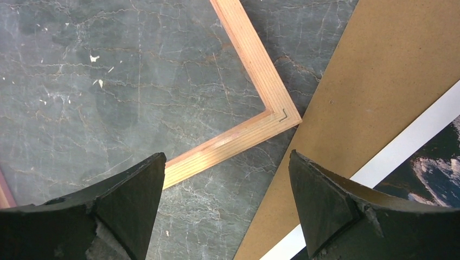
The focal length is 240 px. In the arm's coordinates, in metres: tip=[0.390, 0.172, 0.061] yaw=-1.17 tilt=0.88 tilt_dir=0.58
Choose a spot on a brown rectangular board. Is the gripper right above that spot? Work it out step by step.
Brown rectangular board: pixel (391, 71)
Going straight down, the gripper lands at: (237, 150)
Gap right in the image ≈ 0.113 m
Gap up in the image ≈ 0.059 m
Image right, in the arm's axes = (cos(yaw), sin(yaw)) = (cos(-1.17), sin(-1.17)) = (0.390, -0.921)
Image up, in the arm's axes = (-sin(yaw), cos(yaw)) = (0.921, 0.390)
Move = gap right · image right + gap up · image up = 0.113 · (0.390, -0.921) + 0.059 · (0.921, 0.390) = (0.098, -0.081) m
Goal = tip + move = (0.390, 0.172) + (0.098, -0.081) = (0.488, 0.091) m
Length of the move = √(0.098² + (-0.081)²) = 0.127 m
Lined up (within 0.02 m)? 0.127 ≥ 0.02, so no
